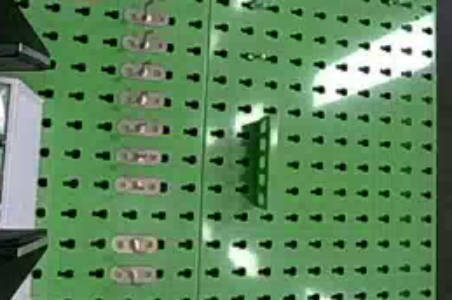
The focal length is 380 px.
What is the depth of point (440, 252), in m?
0.97
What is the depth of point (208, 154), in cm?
76.4
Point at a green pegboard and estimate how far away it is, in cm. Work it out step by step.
Location: (299, 35)
Endpoints: (44, 146), (435, 146)
Size in the image = 435 − 44 = 391 px
Real size ≈ 85.1 cm
Depth = focal length × real size ÷ size in the image = 380 × 85.1 ÷ 391 = 82.7 cm
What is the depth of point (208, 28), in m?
0.78
